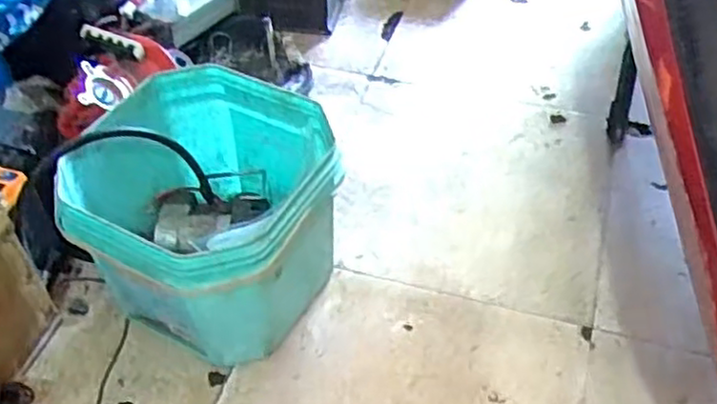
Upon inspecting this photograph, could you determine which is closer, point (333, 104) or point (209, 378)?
point (209, 378)

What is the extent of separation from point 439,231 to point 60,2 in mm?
658

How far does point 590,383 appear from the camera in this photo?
850 mm

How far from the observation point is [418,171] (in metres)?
1.11

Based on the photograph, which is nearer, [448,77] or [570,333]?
[570,333]

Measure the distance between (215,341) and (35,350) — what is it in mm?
217

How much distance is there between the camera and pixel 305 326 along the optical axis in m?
0.91

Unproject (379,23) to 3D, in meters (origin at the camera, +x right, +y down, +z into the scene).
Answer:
(0.039, -0.325, 1.354)

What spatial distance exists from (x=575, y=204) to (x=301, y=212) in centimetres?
45.9

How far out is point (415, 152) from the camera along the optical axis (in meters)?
1.14

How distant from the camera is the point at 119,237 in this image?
2.399 feet

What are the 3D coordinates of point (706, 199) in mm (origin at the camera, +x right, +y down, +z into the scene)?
(275, -2, 591)

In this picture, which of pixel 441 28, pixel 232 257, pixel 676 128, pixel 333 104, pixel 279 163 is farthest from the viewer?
pixel 441 28

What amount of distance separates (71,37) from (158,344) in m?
0.52

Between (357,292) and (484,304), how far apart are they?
6.35 inches

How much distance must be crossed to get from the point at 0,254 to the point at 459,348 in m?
0.53

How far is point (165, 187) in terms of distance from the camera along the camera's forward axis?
3.288 ft

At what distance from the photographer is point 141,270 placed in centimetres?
74.3

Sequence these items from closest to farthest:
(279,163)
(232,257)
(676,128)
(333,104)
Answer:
1. (676,128)
2. (232,257)
3. (279,163)
4. (333,104)

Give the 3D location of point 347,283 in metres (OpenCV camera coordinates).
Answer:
(-0.014, 0.105, 0.960)

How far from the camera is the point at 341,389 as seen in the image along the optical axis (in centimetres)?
85.0

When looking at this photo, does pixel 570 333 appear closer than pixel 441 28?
Yes

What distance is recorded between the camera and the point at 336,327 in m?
0.91
